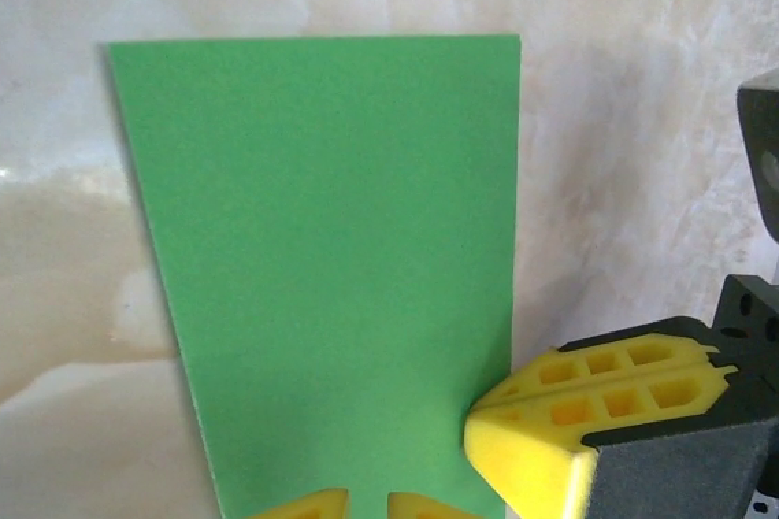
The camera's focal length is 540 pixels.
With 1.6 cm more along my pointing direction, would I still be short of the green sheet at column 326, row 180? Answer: yes
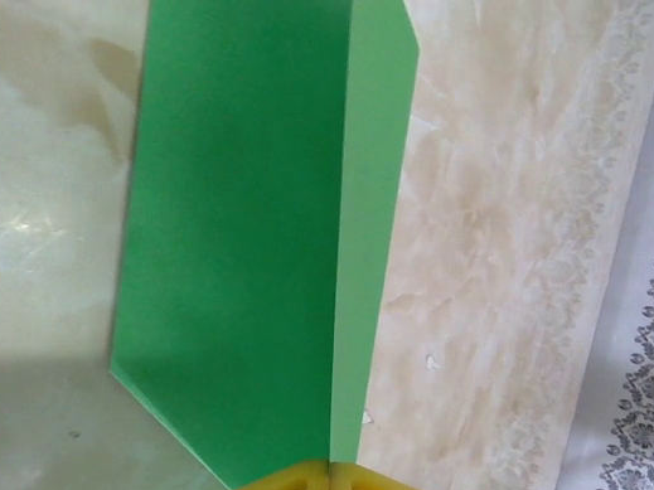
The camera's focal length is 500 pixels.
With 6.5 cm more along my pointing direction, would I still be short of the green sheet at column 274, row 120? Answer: no
